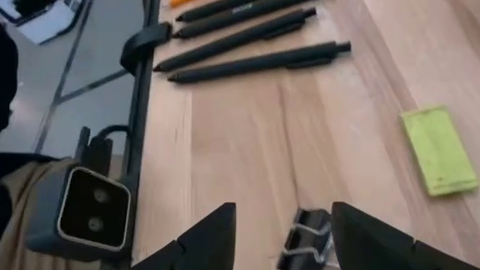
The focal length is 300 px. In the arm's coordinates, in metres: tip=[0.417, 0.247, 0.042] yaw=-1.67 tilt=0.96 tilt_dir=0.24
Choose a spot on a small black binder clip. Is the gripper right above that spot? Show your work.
Small black binder clip: at (308, 244)
Where the gripper would land: (309, 238)
Offset right in the image ≈ -0.002 m
Offset up in the image ≈ -0.003 m
Image right, in the arm's axes = (cos(yaw), sin(yaw)) = (cos(-1.67), sin(-1.67)) = (-0.099, -0.995)
Image up, in the arm's axes = (-sin(yaw), cos(yaw)) = (0.995, -0.099)
Move = offset right × image right + offset up × image up = -0.002 × (-0.099, -0.995) + (-0.003) × (0.995, -0.099) = (-0.003, 0.002) m
Goal = tip + move = (0.417, 0.247) + (-0.003, 0.002) = (0.414, 0.249) m
Distance to move = √((-0.003)² + 0.002²) = 0.004 m
Lined up (within 0.02 m)? 0.004 < 0.02, so yes
